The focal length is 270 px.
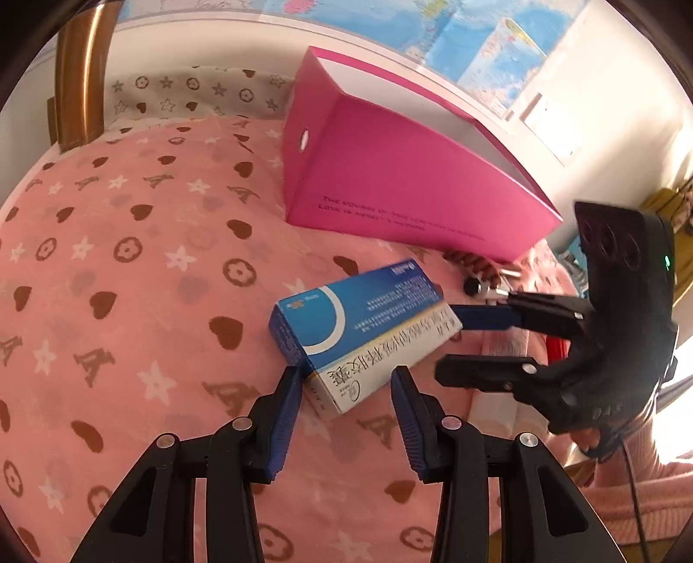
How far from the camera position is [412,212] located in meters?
0.197

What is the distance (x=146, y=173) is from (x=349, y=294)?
206 mm

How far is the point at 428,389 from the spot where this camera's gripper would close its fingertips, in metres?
0.064

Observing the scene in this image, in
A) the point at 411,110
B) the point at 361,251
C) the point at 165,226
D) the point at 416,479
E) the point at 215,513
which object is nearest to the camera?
the point at 215,513

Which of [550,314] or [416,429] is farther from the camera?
[550,314]

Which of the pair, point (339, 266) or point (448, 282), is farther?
point (448, 282)

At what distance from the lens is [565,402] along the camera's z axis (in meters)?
0.080

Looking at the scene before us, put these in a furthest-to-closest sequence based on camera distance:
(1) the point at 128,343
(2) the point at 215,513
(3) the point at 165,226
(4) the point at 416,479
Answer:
(3) the point at 165,226, (4) the point at 416,479, (1) the point at 128,343, (2) the point at 215,513

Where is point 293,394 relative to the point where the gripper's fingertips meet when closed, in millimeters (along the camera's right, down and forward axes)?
(-21, 1, -31)

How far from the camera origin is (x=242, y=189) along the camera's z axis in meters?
0.190

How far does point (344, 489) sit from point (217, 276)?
0.447 ft

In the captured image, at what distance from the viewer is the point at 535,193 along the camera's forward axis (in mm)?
263

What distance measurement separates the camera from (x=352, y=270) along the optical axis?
0.191m

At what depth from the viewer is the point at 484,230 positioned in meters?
0.230

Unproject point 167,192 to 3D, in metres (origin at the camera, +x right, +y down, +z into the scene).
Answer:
(-0.140, -0.087, 0.159)

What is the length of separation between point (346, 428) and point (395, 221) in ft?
0.510

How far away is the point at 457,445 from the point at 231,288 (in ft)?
0.449

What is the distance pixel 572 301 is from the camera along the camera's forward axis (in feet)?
0.465

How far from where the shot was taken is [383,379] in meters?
0.124

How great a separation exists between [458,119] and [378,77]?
0.155 meters

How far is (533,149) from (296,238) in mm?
594

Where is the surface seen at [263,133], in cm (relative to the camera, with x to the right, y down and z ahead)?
(-9.7, -19.8, 25.2)

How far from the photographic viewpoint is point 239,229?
16.9cm

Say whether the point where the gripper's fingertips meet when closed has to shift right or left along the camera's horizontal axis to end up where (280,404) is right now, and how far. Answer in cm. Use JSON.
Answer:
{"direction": "left", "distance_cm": 2.3}

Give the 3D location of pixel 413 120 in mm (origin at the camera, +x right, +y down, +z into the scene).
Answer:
(38, -107, 125)

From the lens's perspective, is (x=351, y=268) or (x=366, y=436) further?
(x=351, y=268)

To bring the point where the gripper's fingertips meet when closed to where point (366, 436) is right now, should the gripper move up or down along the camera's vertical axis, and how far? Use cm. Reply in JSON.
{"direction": "down", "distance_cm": 3.5}
